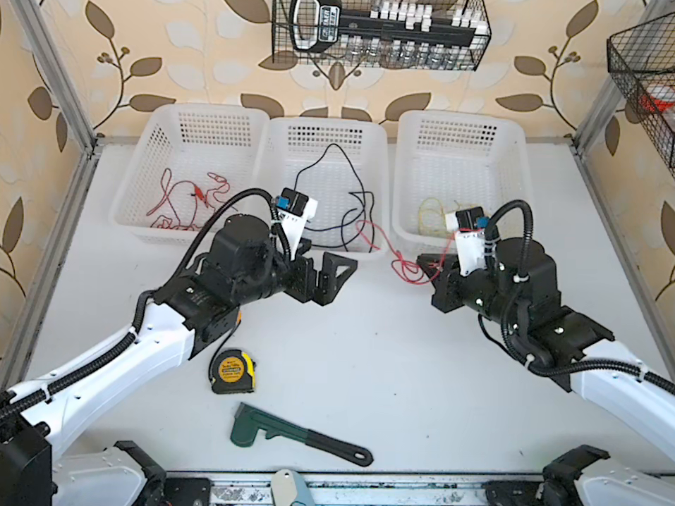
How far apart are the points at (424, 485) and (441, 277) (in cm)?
33.1
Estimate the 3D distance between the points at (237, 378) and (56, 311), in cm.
38.2
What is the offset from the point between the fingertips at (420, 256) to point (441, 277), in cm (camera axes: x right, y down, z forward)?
0.4, 1.5, -10.5
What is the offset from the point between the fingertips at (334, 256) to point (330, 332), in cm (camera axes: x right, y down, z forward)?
0.2, 15.5, 15.1
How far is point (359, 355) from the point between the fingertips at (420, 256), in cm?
22.2
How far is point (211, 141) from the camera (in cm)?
119.4
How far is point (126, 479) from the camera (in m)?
0.61
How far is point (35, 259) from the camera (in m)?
1.08
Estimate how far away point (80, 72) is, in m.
1.12
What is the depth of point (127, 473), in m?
0.62
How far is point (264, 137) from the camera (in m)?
1.09
